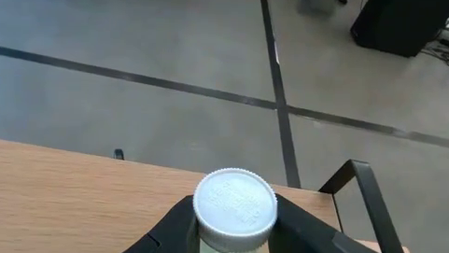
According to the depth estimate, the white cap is 0.09 metres from the camera.
